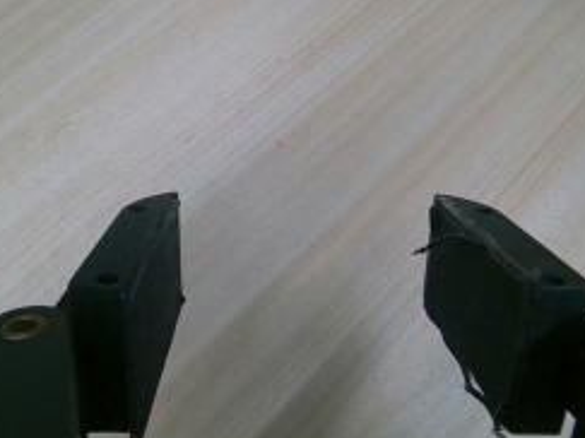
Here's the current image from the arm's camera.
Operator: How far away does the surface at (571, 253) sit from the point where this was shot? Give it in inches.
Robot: 5.7
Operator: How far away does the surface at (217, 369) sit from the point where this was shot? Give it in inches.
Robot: 4.9
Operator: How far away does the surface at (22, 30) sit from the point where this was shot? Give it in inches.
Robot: 6.1
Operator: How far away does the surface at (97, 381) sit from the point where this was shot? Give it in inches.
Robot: 2.9
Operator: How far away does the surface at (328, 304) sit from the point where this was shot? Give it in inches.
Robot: 5.2
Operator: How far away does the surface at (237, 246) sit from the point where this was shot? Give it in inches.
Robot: 5.3
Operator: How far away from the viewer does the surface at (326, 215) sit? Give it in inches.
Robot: 5.6
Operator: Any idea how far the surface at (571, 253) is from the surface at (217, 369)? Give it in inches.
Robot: 3.9
